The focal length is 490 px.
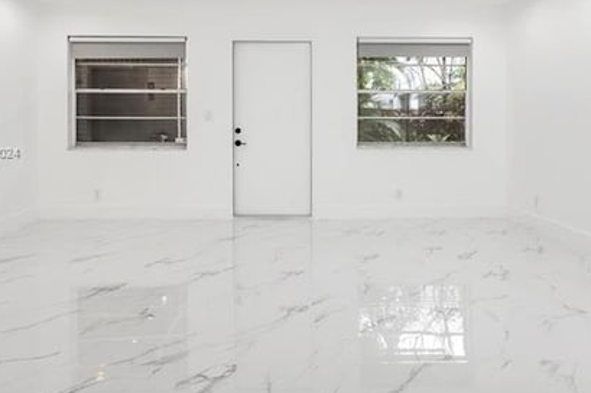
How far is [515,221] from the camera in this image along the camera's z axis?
18.2ft

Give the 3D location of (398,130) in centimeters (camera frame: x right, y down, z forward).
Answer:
(124, -81, 591)

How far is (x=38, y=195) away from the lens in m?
5.68

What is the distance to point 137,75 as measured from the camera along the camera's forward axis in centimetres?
577

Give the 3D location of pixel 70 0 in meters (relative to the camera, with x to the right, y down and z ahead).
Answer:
(-2.51, -2.18, 5.29)

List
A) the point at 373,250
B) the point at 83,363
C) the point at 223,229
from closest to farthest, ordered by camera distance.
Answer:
the point at 83,363 < the point at 373,250 < the point at 223,229

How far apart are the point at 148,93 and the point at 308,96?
75.6 inches

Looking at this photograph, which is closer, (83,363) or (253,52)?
(83,363)

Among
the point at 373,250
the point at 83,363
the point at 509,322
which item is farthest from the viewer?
the point at 373,250

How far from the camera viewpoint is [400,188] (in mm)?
5817

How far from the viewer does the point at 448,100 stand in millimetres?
5879

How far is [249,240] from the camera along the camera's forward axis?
4.77 meters

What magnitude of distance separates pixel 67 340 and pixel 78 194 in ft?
11.6

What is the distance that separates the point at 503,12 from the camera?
5.59m

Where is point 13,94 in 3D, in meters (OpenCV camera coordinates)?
(-2.97, -1.08, 5.08)

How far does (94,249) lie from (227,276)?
1512 millimetres

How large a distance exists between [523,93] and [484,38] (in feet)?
2.82

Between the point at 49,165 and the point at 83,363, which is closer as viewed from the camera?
the point at 83,363

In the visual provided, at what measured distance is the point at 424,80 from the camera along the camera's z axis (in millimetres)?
5814

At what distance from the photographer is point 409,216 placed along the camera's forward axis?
582 cm

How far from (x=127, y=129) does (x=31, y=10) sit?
5.45 ft

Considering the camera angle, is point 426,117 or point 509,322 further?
point 426,117

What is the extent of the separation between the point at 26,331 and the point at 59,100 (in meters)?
3.70
